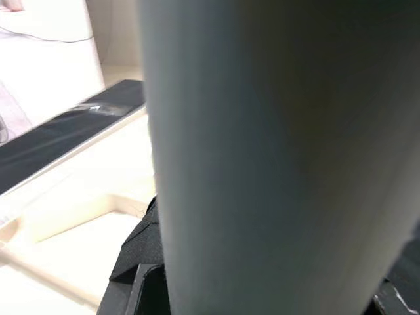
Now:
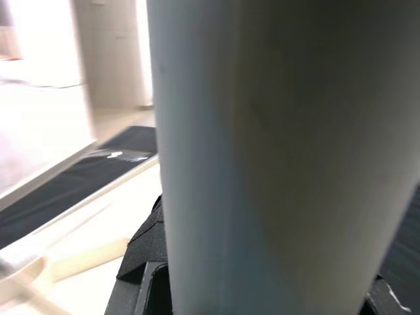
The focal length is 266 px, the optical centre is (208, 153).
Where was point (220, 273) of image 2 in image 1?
out of view
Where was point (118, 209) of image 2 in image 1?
[85, 162]
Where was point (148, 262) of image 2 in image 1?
moved
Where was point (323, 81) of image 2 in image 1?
out of view
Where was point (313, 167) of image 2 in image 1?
out of view
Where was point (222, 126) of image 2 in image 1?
out of view
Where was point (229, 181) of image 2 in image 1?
out of view
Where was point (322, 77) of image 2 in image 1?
out of view
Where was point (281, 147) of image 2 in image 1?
out of view
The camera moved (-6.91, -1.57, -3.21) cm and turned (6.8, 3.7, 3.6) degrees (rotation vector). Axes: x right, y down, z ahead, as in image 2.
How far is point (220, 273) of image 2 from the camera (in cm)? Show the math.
Match in image 1: out of view, so can't triangulate
Depth ≈ 5.7 cm
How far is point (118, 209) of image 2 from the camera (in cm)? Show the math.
Match in image 1: (85, 162)
Lens distortion: small
Corrected for the turn = (85, 162) rotated by (-6.8, -3.7, -3.6) degrees = (64, 203)
Shift in x = 64 - 118 = -54 px
Pixels from centre = 64 - 208 = -144 px
Depth = (focal length × move right - pixels from centre × move ahead) / shift = (266 × (-6.91) - (-144) × (-3.21)) / (-54) = (-1838.06 - 462.24) / (-54) = -2300.3 / (-54) = 42.6 cm
